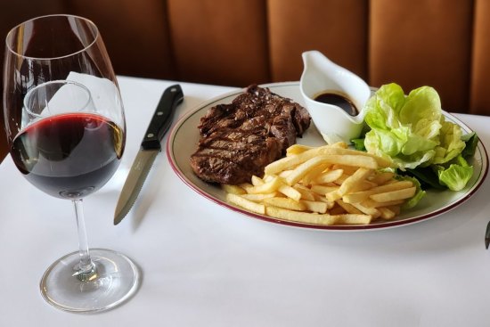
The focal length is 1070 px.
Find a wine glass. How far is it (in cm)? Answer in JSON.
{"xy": [68, 143], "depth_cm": 77.6}
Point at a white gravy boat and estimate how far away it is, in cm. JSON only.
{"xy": [335, 85], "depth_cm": 105.6}
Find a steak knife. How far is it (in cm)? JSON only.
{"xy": [148, 151], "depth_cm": 98.2}
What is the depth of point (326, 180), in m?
0.87
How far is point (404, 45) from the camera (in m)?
1.29
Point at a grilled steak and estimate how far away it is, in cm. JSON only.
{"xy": [247, 135], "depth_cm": 97.7}
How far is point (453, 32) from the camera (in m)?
1.26
